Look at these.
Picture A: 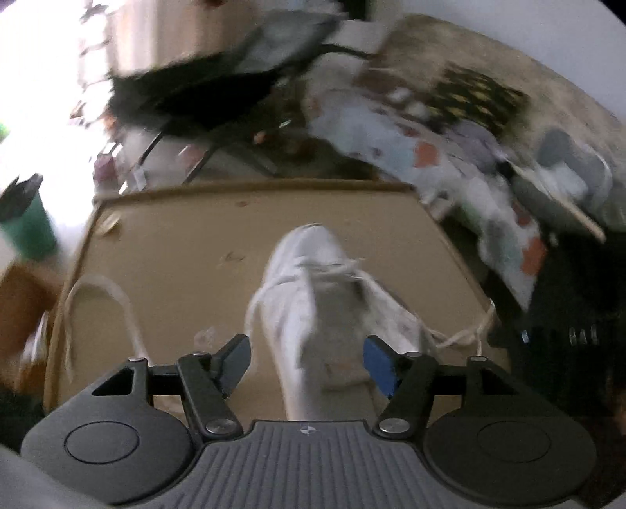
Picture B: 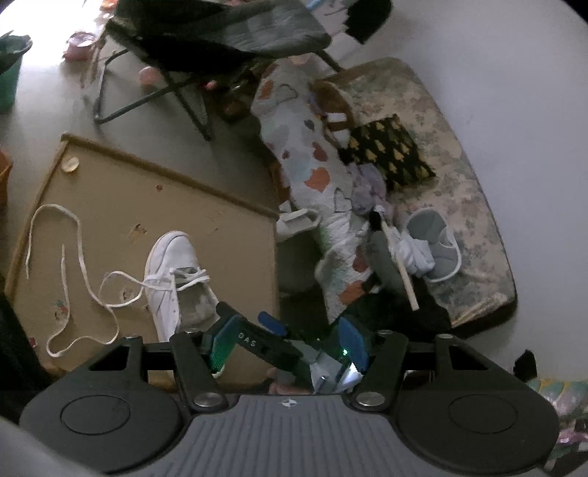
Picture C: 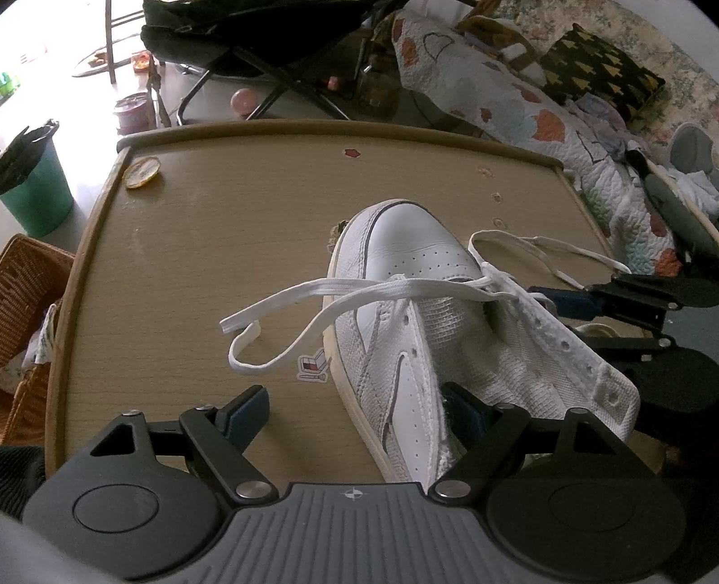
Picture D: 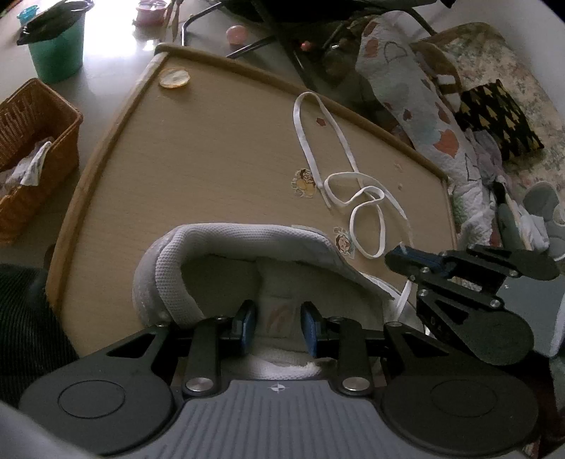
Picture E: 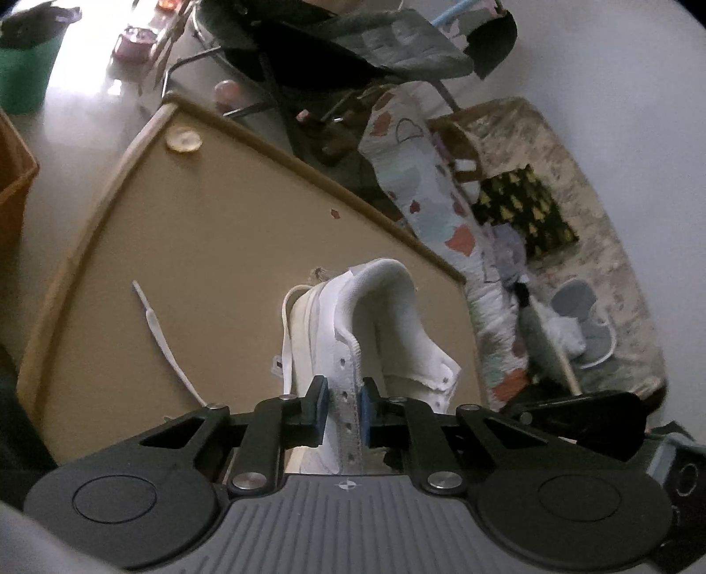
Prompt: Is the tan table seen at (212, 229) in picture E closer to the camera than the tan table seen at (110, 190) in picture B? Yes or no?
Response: Yes.

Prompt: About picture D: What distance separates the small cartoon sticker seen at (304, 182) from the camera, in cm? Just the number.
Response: 26.1

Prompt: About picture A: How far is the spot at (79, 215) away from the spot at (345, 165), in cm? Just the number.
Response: 126.7

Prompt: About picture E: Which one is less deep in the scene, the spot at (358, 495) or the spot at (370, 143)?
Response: spot at (358, 495)

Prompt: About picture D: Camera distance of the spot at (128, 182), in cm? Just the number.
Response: 18.6

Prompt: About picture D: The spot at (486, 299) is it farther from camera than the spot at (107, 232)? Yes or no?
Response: No.

